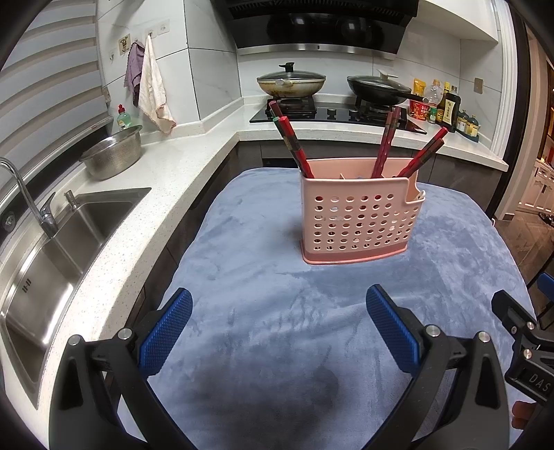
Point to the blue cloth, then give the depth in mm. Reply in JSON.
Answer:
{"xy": [277, 329], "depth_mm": 246}

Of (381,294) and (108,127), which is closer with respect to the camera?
(381,294)

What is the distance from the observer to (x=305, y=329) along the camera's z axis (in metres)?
0.24

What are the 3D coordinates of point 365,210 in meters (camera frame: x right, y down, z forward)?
(0.113, -0.018, 0.257)

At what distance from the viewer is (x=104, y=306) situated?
0.711 feet

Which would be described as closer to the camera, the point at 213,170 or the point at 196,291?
the point at 196,291

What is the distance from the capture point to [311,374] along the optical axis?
0.648ft

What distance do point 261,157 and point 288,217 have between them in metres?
0.46

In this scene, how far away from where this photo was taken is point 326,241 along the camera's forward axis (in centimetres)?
29.7

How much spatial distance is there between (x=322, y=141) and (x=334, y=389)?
0.73 m

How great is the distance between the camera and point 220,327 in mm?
251

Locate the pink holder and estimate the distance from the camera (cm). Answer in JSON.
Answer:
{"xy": [356, 222], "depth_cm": 27.1}

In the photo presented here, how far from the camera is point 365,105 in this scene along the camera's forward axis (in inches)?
34.60

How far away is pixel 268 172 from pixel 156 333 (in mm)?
530

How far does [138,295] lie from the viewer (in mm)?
282

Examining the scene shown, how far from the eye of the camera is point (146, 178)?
50.1 cm

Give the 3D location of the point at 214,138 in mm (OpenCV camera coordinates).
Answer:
(-218, -298, 677)

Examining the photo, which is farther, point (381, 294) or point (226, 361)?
point (226, 361)

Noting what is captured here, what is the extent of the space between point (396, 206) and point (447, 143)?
74.2 centimetres
